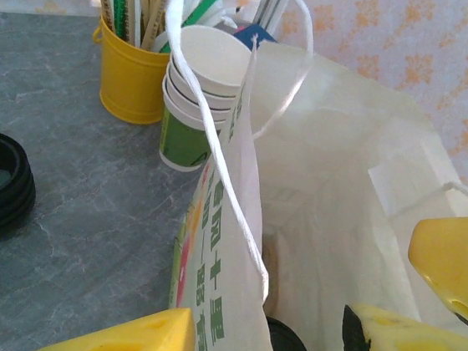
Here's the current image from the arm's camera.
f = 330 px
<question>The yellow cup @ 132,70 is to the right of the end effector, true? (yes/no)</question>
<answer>No.</answer>
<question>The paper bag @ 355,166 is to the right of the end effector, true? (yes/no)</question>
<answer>Yes.</answer>
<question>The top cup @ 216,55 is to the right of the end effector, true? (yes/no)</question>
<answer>No.</answer>
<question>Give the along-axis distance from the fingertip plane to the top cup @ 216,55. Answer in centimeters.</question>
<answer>The top cup @ 216,55: 28.1 cm.</answer>
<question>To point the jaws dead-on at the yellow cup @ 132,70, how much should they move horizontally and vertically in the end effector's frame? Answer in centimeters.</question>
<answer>You'd move 15.7 cm to the left and 4.3 cm up.</answer>
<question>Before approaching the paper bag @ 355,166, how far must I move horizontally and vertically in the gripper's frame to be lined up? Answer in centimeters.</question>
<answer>The in-plane displacement from the gripper axis to the paper bag @ 355,166 amounts to 7.2 cm to the right and 2.0 cm down.</answer>
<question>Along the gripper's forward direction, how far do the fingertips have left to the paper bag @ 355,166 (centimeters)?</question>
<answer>About 18.6 cm.</answer>
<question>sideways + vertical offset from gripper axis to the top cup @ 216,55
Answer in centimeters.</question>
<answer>In the gripper's frame, pointing the fingers straight at the top cup @ 216,55 calls for a shift of 5.2 cm to the left and 6.0 cm up.</answer>
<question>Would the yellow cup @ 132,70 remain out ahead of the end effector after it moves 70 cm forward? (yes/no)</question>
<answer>No.</answer>
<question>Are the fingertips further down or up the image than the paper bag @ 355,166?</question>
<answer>The fingertips are further down in the image.</answer>
